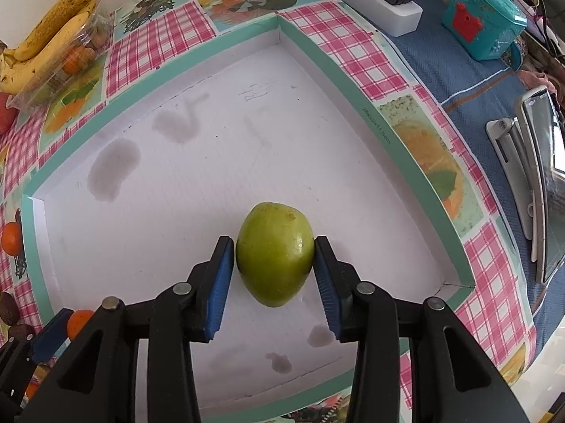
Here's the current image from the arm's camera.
Operator: Which of the two gets the larger horizontal pixel coordinate, the power strip or the green fruit @ column 274, row 258?
Robot: the power strip
Operator: If you faced the camera, which of your ears, right or left, would be farther from the power strip?
Robot: right
Operator: First claim: the power strip is closer to the camera than the green fruit @ column 274, row 258. Second claim: the green fruit @ column 274, row 258 is closer to the camera than the power strip. Which should be rejected, the first claim or the second claim?
Robot: the first claim
